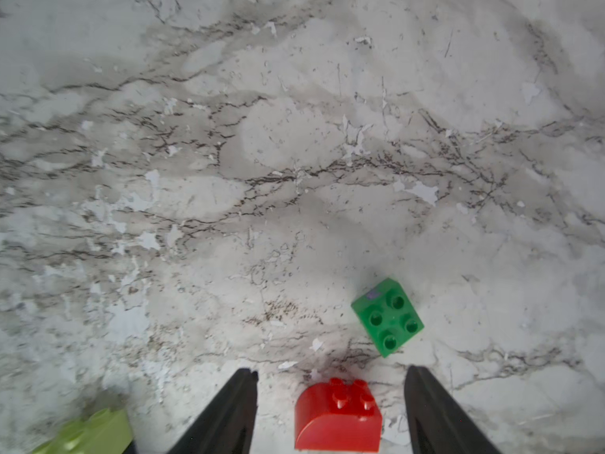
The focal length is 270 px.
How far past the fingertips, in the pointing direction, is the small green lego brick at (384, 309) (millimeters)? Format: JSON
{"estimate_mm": 62}
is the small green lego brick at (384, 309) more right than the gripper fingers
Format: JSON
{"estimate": true}
